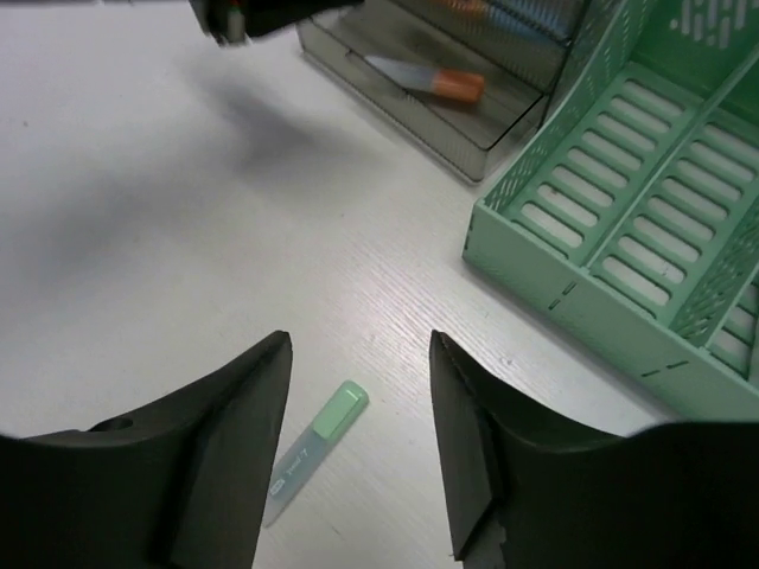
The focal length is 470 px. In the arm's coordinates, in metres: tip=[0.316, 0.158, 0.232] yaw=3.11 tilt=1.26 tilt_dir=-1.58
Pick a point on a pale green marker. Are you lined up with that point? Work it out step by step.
Pale green marker: at (344, 408)
Spot straight below the gripper: (392, 417)
Offset right in the image ~ -0.034 m
Offset up in the image ~ 0.005 m
Image right, in the arm's axes = (cos(yaw), sin(yaw)) = (cos(3.11), sin(3.11)) = (-1.000, 0.032)
Image up, in the arm's axes = (-sin(yaw), cos(yaw)) = (-0.032, -1.000)
Move = offset right * image right + offset up * image up = -0.034 * (-1.000, 0.032) + 0.005 * (-0.032, -1.000) = (0.034, -0.006) m
Goal = tip + move = (0.316, 0.158) + (0.034, -0.006) = (0.350, 0.152) m
Distance to move = sqrt(0.034**2 + (-0.006)**2) = 0.035 m
Lined up (within 0.02 m)? 0.035 >= 0.02, so no
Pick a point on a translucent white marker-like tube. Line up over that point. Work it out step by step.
Translucent white marker-like tube: at (459, 85)
Spot straight below the gripper: (392, 417)
Offset right in the image ~ 0.063 m
Offset up in the image ~ 0.286 m
Image right, in the arm's axes = (cos(yaw), sin(yaw)) = (cos(3.11), sin(3.11)) = (-1.000, 0.032)
Image up, in the arm's axes = (-sin(yaw), cos(yaw)) = (-0.032, -1.000)
Move = offset right * image right + offset up * image up = 0.063 * (-1.000, 0.032) + 0.286 * (-0.032, -1.000) = (-0.072, -0.284) m
Goal = tip + move = (0.316, 0.158) + (-0.072, -0.284) = (0.244, -0.126) m
Distance to move = sqrt((-0.072)**2 + (-0.284)**2) = 0.293 m
Lined up to begin with (within 0.02 m)? 0.293 >= 0.02, so no
